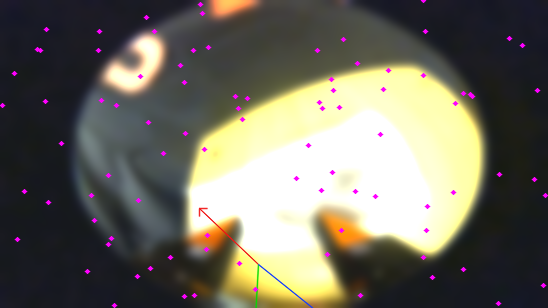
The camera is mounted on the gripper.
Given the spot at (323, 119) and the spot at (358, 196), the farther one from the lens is the spot at (323, 119).
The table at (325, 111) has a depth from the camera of 13 inches.
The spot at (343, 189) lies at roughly 7 inches from the camera.
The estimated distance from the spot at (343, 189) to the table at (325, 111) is 9 inches.
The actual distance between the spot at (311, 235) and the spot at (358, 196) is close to 4 inches.
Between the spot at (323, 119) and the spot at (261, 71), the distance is 9 inches.
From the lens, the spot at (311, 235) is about 7 inches away.
